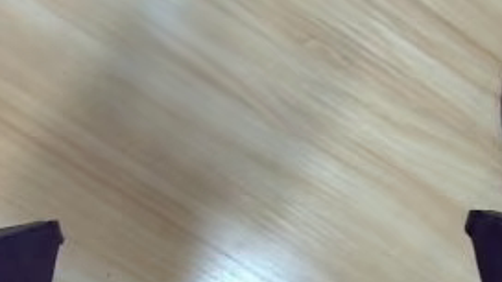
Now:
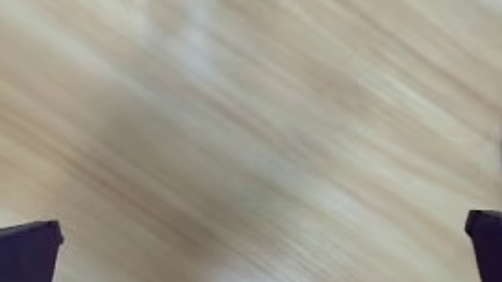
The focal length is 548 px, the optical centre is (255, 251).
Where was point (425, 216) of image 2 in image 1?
[417, 179]
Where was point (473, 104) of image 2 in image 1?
[470, 52]
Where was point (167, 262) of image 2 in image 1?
[135, 241]
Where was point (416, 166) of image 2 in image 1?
[407, 125]
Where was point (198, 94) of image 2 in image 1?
[161, 50]
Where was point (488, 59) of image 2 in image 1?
[486, 1]
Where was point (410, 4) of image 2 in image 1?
out of view
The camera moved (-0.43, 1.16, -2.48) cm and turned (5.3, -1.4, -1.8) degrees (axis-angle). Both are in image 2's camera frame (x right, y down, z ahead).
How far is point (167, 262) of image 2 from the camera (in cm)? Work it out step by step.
Match in image 1: (135, 241)
Lens distortion: small
Without the rotation = (135, 241) rotated by (-5.3, 1.4, 1.8) degrees = (148, 288)
Shift in y = 288 − 262 = 26 px
Pixels from centre = 288 − 251 = 37 px
Depth = (focal length × move down − pixels from centre × move ahead) / shift = (548 × 1.16 − 37 × (-2.48)) / 26 = (635.68 − (-91.76)) / 26 = 727.44 / 26 = 28.0 cm
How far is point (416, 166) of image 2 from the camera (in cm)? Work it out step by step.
Match in image 1: (407, 125)
Lens distortion: small
Without the rotation = (407, 125) rotated by (-5.3, 1.4, 1.8) degrees = (422, 182)
Shift in y = 182 − 166 = 16 px
Pixels from centre = 182 − 251 = -69 px
Depth = (focal length × move down − pixels from centre × move ahead) / shift = (548 × 1.16 − (-69) × (-2.48)) / 16 = (635.68 − 171.12) / 16 = 464.56 / 16 = 29.0 cm
